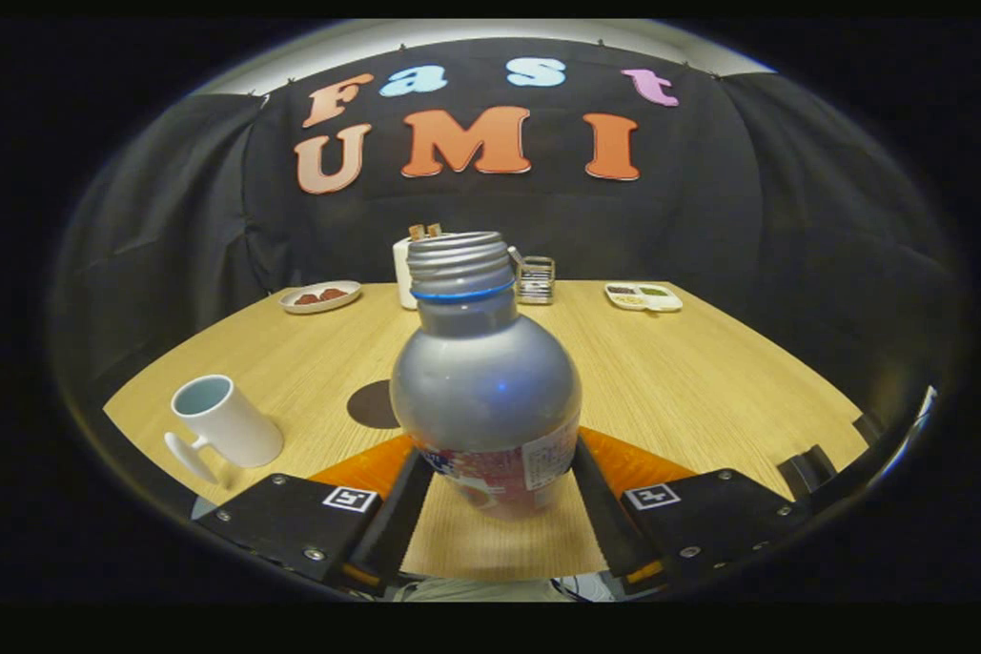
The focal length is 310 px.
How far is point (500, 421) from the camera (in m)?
0.087
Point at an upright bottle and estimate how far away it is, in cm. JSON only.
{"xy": [484, 387], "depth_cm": 8.8}
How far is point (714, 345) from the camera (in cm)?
43.8
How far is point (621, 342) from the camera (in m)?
0.474
